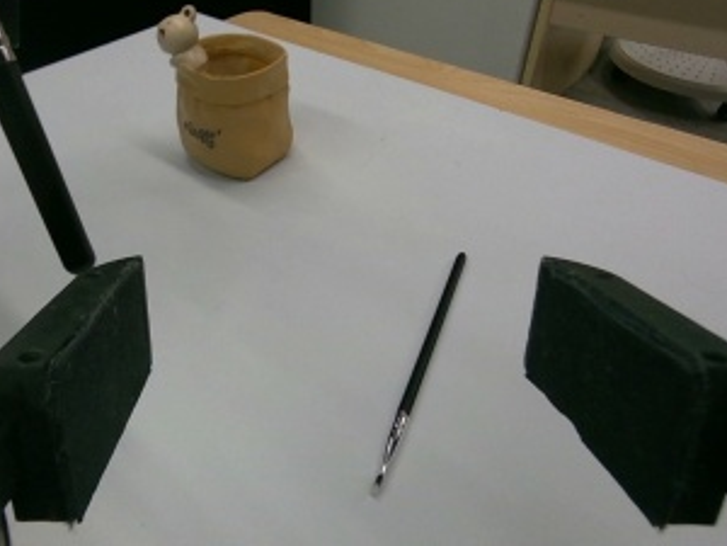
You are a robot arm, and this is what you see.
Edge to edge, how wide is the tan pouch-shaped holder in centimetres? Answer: Approximately 7.4 cm.
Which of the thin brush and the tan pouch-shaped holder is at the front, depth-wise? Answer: The thin brush.
